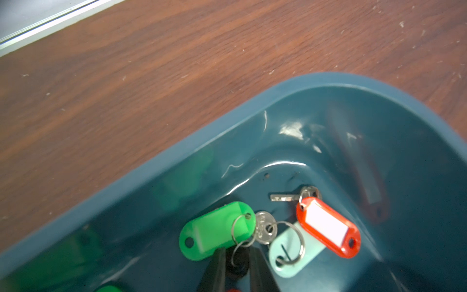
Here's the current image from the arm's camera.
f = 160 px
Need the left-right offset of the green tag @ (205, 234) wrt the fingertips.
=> Left 0.017 metres
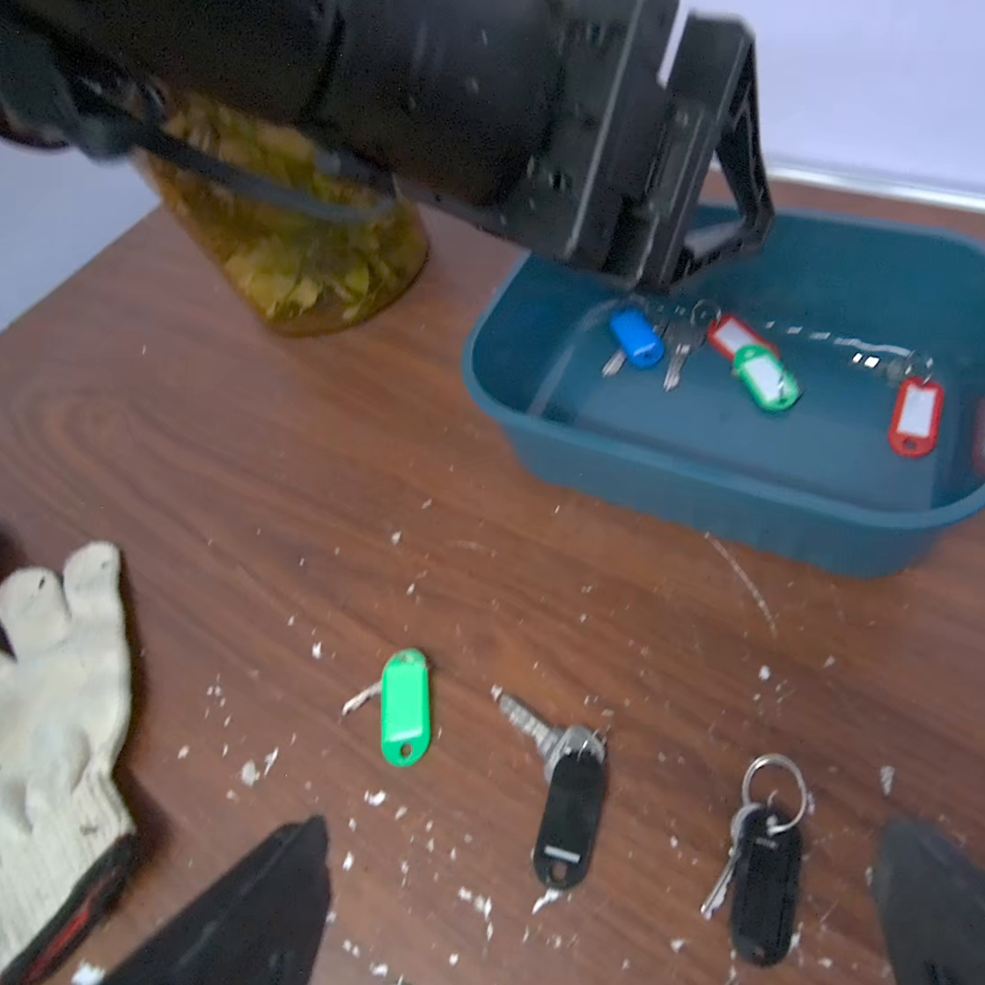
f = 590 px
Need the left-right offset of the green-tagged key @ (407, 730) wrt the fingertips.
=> Left 0.077 metres
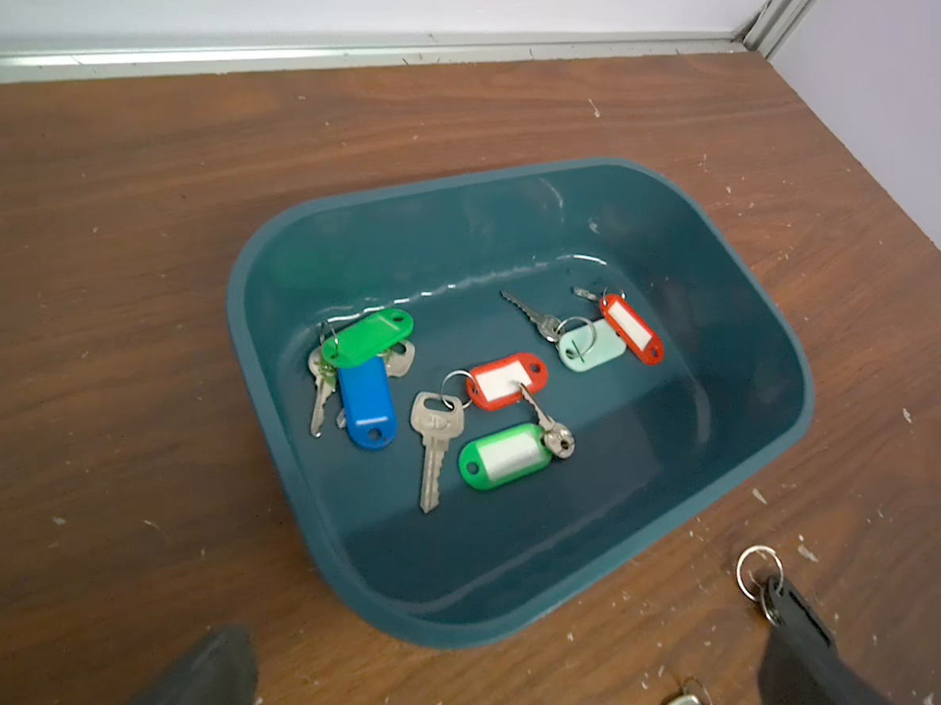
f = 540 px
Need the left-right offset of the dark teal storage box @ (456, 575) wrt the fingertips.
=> Left 0.017 metres
